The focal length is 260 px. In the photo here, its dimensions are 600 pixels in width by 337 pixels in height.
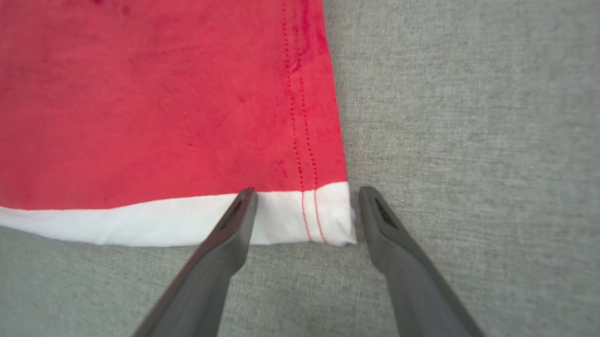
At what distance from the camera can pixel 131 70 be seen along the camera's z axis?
0.14 metres

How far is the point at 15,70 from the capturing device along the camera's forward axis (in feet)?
0.52

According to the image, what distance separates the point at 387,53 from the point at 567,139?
2.79 inches

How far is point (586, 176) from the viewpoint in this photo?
78 mm

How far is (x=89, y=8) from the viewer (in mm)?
149

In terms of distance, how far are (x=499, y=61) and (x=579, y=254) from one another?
71mm

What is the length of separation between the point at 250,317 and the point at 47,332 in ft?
0.45

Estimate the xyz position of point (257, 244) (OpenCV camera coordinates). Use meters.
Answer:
(-0.018, 0.032, 0.105)

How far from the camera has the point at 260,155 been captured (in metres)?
0.11

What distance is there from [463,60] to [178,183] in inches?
5.22

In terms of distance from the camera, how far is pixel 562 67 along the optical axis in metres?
0.09

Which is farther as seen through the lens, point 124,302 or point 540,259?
point 124,302

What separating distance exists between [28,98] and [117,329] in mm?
153

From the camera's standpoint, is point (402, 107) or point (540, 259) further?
point (402, 107)

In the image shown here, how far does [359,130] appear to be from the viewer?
0.347ft

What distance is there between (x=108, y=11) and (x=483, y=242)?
0.22 m

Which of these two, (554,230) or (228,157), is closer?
(554,230)

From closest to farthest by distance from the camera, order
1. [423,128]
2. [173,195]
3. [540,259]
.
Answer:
[540,259], [423,128], [173,195]

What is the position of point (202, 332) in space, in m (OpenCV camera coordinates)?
(-0.024, 0.041, 0.062)

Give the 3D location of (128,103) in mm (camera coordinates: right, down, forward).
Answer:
(-93, -35, 137)

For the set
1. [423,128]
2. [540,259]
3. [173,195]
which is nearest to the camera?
[540,259]

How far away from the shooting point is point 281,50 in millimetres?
114

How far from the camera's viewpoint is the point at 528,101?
90 millimetres
